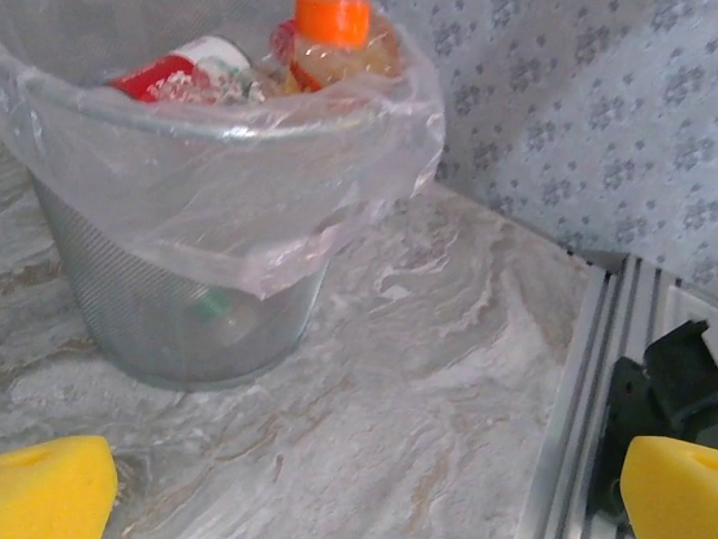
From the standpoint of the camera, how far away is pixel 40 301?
46.5 cm

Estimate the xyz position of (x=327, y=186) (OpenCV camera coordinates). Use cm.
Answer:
(-1.7, -4.4, 27.3)

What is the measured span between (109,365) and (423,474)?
0.942ft

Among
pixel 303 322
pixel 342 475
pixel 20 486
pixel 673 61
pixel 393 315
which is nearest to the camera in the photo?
pixel 20 486

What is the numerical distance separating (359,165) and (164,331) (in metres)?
0.199

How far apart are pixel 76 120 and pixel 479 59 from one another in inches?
23.41

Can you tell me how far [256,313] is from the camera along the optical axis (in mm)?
378

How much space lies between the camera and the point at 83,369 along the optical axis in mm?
431

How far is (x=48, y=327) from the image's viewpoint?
1.471ft

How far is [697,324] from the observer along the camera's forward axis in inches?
16.71

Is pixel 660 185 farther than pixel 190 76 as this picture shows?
Yes

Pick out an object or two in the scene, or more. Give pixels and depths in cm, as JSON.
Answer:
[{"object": "red-labelled bottle", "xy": [185, 72], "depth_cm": 29.1}, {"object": "bin", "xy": [185, 313], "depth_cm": 35.3}]

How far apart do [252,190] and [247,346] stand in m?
0.183

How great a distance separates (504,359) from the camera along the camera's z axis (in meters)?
0.546

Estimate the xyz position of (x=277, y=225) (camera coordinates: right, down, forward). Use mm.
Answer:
(-45, -24, 285)

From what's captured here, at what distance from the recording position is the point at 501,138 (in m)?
0.740

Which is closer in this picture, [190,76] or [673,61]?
[190,76]

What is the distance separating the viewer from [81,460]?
0.276 ft
